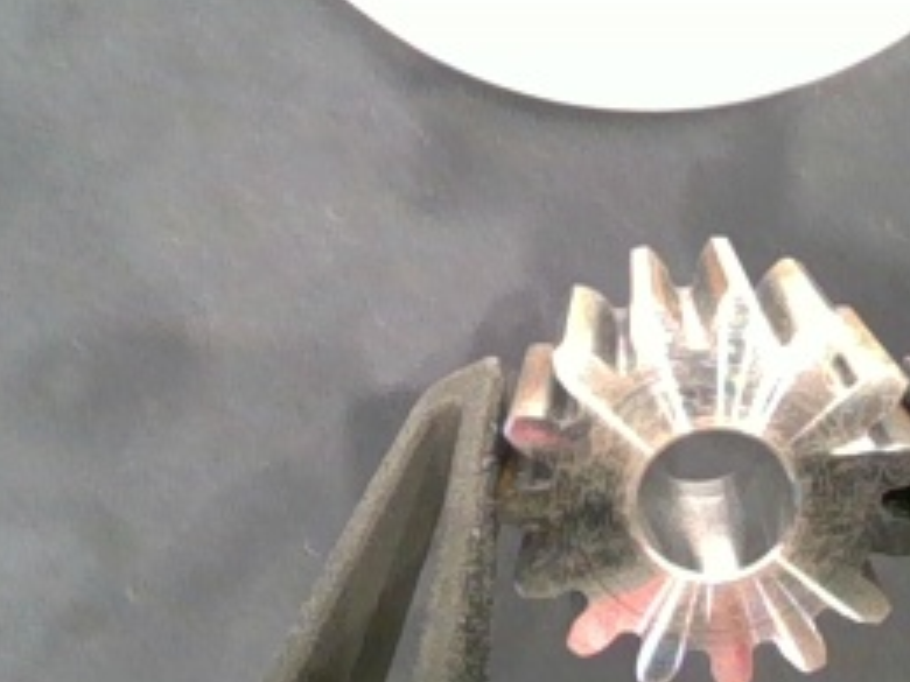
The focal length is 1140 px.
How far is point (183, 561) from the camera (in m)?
0.21
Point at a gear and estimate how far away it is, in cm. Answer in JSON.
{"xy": [691, 515], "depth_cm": 11.5}
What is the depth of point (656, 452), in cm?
10.8
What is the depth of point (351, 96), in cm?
18.2
